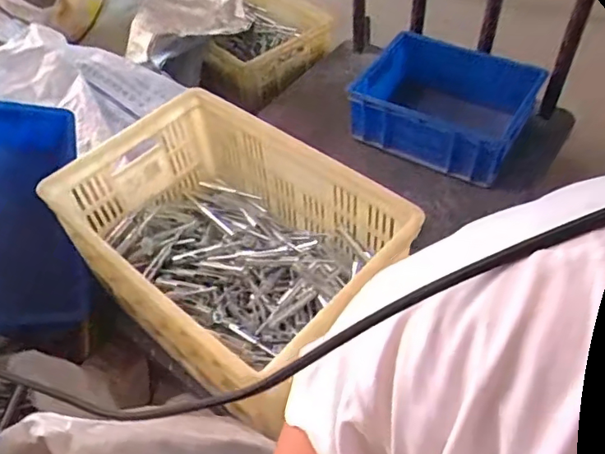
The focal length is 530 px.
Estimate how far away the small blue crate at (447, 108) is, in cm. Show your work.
Edge pixels: (360, 74), (520, 132)
Real size ~ 35.6 cm
Size in the image = sqrt((520 - 360)**2 + (132 - 74)**2) = 170 px
Distance = focal length * real size / size in the image = 530 * 35.6 / 170 = 111.0 cm
